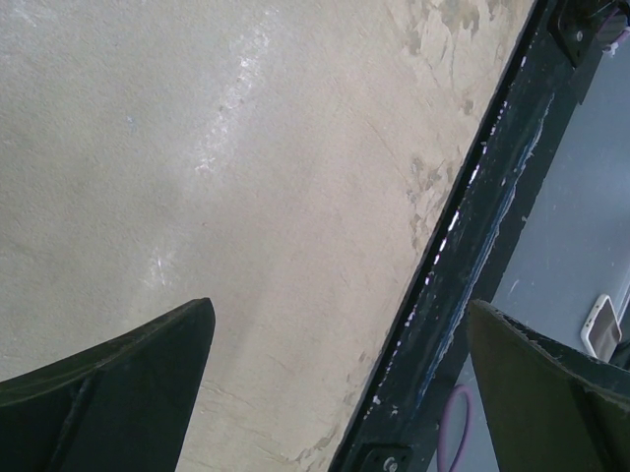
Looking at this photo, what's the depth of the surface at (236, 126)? approx. 234 mm
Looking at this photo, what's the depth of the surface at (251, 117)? approx. 238 mm
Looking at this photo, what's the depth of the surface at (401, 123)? approx. 302 mm
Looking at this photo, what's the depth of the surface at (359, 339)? approx. 332 mm
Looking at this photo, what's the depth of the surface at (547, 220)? approx. 452 mm
